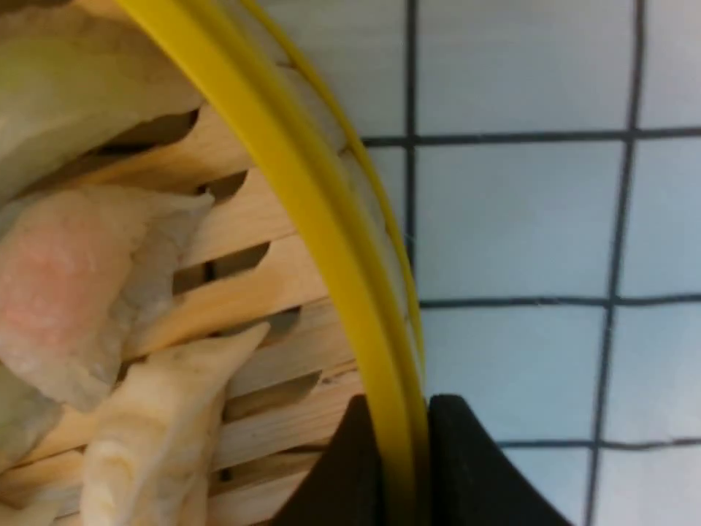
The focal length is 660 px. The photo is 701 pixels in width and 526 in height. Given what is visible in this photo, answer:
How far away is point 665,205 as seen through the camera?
0.150 metres

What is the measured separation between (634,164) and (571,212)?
0.017m

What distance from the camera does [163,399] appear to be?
13.7cm

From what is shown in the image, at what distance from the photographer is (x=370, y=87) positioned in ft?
0.476

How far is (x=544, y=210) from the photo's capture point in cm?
15.2

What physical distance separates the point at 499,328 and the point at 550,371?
0.018 metres

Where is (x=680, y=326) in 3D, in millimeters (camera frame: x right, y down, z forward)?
(80, 16, 159)

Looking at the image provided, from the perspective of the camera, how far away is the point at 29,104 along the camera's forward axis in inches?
4.73

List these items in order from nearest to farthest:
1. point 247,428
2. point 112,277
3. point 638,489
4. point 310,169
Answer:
point 310,169 < point 112,277 < point 247,428 < point 638,489

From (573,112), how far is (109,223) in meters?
0.100

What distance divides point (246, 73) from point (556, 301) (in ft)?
0.352

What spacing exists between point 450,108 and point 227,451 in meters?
0.092

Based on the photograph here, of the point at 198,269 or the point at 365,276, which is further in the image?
the point at 198,269

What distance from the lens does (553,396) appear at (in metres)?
0.165

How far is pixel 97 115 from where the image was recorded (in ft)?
0.405

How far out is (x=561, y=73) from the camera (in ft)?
0.468

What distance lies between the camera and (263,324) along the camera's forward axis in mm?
143

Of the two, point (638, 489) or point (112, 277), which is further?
point (638, 489)

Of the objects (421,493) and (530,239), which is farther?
(530,239)

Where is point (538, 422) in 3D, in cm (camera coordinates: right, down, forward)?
(4.8, 4.1, 16.8)

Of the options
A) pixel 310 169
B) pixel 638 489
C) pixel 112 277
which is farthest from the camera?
pixel 638 489

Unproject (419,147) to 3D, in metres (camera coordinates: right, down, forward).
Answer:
(0.016, -0.026, 0.149)

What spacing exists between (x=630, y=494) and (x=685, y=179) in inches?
3.34
